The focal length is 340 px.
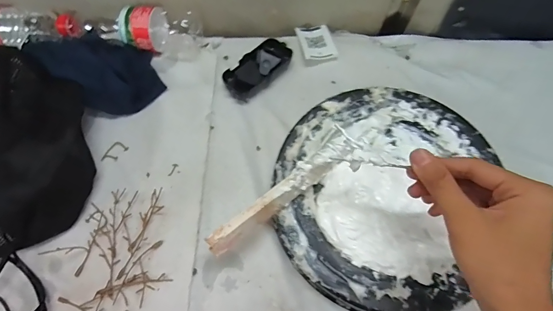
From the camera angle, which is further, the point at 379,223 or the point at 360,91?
the point at 360,91

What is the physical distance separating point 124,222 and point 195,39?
0.291 metres

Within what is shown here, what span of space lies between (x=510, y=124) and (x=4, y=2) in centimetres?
78.0

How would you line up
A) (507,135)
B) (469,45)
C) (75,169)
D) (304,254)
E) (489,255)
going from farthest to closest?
(469,45), (507,135), (75,169), (304,254), (489,255)

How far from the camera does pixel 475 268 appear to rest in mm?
234

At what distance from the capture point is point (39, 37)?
51.3cm

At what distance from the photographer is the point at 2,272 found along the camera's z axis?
40.6 cm

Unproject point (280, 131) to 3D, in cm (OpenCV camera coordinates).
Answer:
(0.6, -3.4, 47.9)

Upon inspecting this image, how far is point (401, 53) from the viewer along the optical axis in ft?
1.778

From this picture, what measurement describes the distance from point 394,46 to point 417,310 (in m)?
0.394

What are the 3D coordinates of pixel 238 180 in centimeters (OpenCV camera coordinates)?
(-5.0, 3.3, 45.0)

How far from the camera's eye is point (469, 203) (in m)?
0.242

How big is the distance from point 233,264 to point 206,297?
0.047m

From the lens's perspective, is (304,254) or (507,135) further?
(507,135)

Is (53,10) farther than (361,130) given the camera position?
Yes

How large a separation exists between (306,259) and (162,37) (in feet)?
1.309

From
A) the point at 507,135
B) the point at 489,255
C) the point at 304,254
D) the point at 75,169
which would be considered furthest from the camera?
the point at 507,135

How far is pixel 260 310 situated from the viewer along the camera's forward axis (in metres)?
0.390

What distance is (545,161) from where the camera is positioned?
0.476 metres

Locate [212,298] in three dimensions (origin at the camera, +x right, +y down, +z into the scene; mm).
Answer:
(-75, 168, 397)

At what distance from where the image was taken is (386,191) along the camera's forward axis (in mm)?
394

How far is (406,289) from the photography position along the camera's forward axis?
0.353 metres

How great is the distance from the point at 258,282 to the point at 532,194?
287 millimetres
